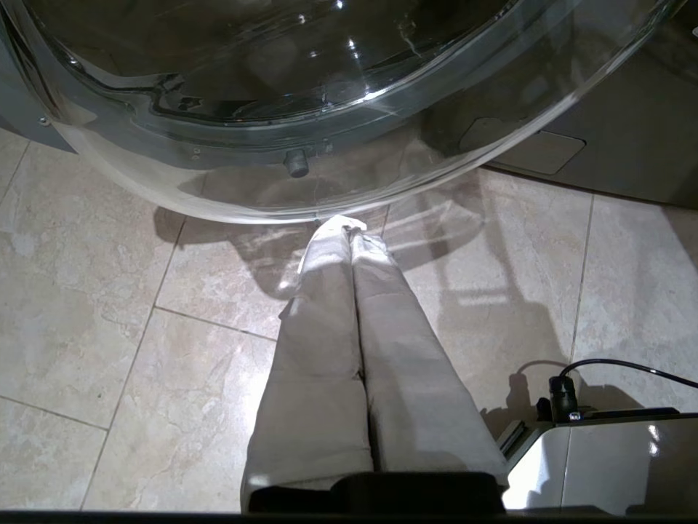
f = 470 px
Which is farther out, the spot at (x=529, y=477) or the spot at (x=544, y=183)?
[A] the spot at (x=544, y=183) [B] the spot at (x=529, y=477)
[A] the spot at (x=544, y=183)
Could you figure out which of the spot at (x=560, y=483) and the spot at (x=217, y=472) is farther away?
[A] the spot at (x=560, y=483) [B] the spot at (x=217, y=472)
[B] the spot at (x=217, y=472)
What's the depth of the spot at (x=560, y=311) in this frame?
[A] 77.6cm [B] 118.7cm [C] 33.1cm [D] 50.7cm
[A] 77.6cm
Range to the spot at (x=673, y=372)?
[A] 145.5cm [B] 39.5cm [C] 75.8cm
[C] 75.8cm
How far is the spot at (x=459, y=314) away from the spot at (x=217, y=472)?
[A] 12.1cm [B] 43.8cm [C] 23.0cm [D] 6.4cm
[B] 43.8cm
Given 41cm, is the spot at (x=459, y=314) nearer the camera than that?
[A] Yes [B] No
[B] No
